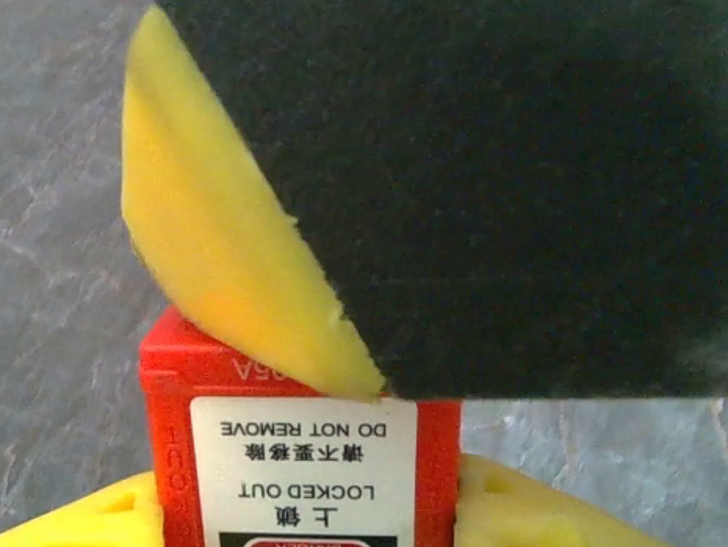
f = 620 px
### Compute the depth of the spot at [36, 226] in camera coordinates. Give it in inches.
~11.8 in

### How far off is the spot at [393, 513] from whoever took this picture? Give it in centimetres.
~7.2 cm

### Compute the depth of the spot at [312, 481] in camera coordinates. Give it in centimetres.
~7.1 cm

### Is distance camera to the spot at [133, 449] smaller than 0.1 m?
No

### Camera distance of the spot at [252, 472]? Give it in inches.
~2.8 in

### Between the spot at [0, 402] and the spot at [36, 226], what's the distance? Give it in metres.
~0.095 m

